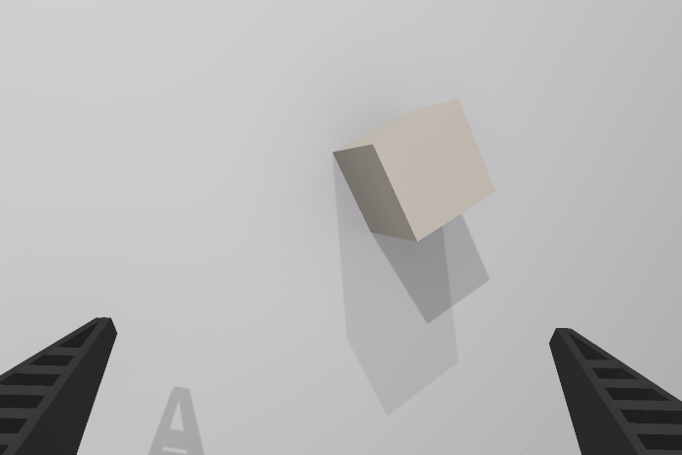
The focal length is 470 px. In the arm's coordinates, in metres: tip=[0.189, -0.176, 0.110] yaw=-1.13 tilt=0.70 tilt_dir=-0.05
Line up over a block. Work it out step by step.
Block: at (415, 171)
Spot straight below the gripper: (283, 291)
Gap right in the picture ~ 0.030 m
Gap up in the picture ~ 0.038 m
Picture right, in the arm's axes = (cos(yaw), sin(yaw)) = (cos(-1.13), sin(-1.13)) = (0.427, -0.904)
Picture up, in the arm's axes = (-sin(yaw), cos(yaw)) = (0.904, 0.427)
Move = gap right * picture right + gap up * picture up = 0.030 * (0.427, -0.904) + 0.038 * (0.904, 0.427) = (0.047, -0.011) m
Goal = tip + move = (0.189, -0.176) + (0.047, -0.011) = (0.236, -0.187) m
Distance to move = sqrt(0.047**2 + (-0.011)**2) = 0.048 m
Lined up before the move (within 0.02 m)? 0.048 >= 0.02, so no
